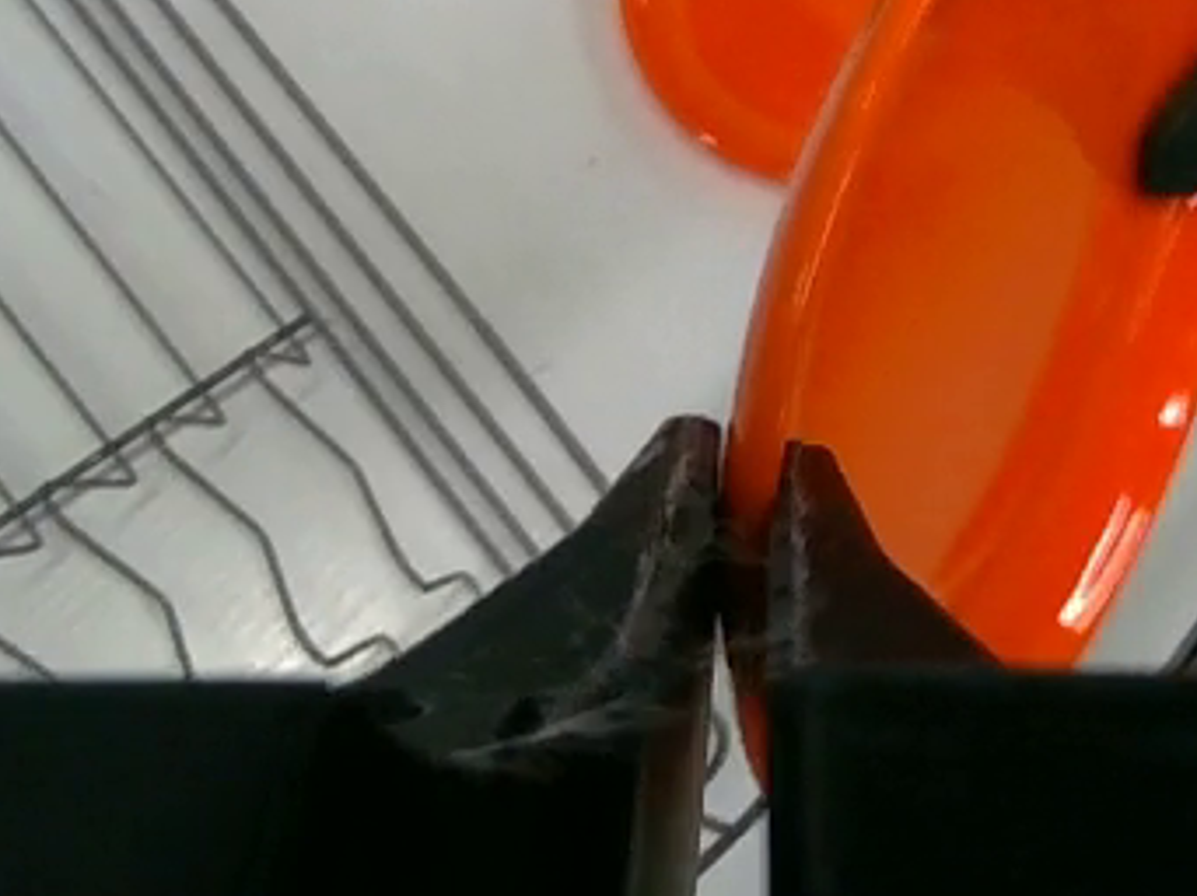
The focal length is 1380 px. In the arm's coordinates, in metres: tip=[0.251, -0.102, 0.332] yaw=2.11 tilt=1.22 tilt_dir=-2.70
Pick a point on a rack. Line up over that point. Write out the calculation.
Rack: at (1, 239)
Spot straight below the gripper: (745, 471)
Error right in the image ≈ -0.173 m
Error up in the image ≈ 0.127 m
Image right, in the arm's axes = (cos(yaw), sin(yaw)) = (cos(2.11), sin(2.11)) = (-0.513, 0.858)
Image up, in the arm's axes = (-sin(yaw), cos(yaw)) = (-0.858, -0.513)
Move = error right · image right + error up · image up = -0.173 · (-0.513, 0.858) + 0.127 · (-0.858, -0.513) = (-0.020, -0.214) m
New position = tip + move = (0.251, -0.102) + (-0.020, -0.214) = (0.231, -0.316) m
Distance to move = √((-0.020)² + (-0.214)²) = 0.215 m
Lined up to begin with (within 0.02 m)? 0.215 ≥ 0.02, so no
